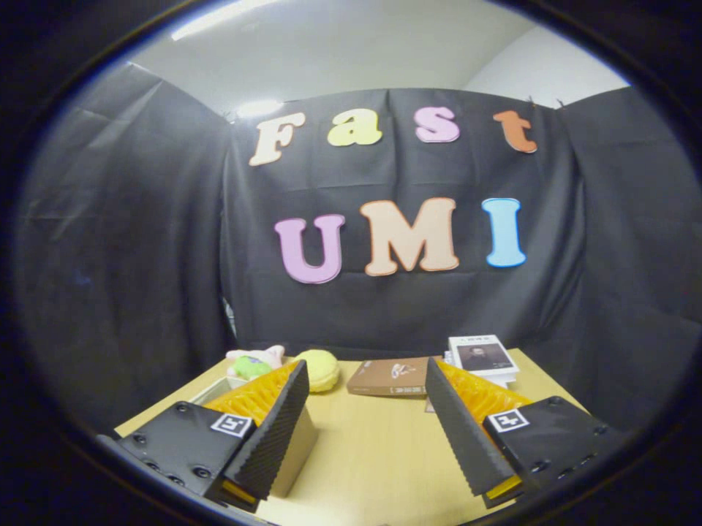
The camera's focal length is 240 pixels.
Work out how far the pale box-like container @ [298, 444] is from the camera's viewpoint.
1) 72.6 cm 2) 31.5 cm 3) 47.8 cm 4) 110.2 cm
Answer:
2
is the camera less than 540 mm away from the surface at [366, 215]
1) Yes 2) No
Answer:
2
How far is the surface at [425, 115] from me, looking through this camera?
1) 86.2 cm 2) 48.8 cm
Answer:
1
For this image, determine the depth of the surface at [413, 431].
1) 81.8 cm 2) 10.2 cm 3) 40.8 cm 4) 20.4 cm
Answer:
3
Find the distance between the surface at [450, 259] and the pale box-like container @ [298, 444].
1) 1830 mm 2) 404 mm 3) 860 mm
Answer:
3
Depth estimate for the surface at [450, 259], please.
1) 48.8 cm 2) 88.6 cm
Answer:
2
